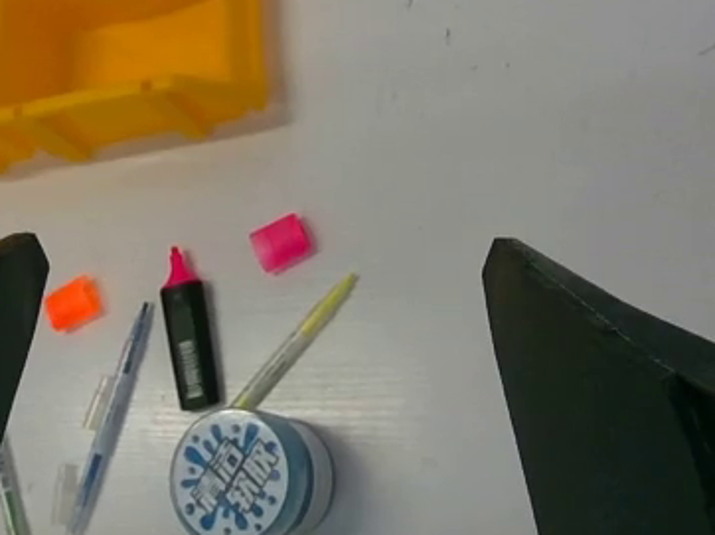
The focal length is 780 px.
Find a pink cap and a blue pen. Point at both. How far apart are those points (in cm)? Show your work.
Pink cap: pixel (283, 241), depth: about 46.1 cm
Blue pen: pixel (121, 397), depth: about 46.4 cm
Offset across the image: about 13.6 cm
Depth offset = 46.4 - 46.1 = 0.3 cm
Distance = sqrt(offset across the image^2 + depth offset^2) = sqrt(13.6^2 + 0.3^2) = 13.6 cm
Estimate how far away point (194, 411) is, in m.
0.45
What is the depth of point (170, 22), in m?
0.56
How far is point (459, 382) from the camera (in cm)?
41.1
